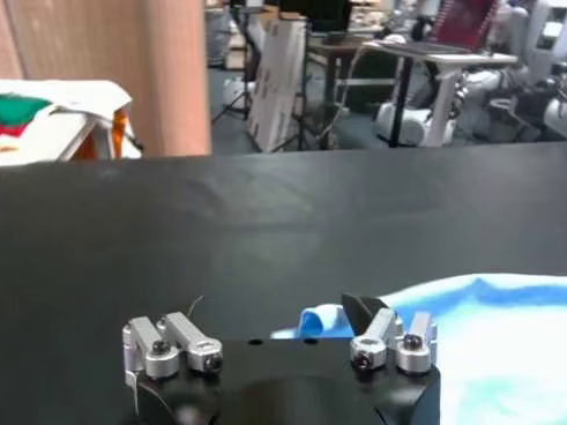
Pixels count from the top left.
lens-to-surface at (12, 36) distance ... 4.2 feet
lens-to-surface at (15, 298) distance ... 0.9 feet
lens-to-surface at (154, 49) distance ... 5.2 feet
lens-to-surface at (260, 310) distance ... 0.9 feet
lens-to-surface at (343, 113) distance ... 12.2 feet
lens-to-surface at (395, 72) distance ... 12.0 feet
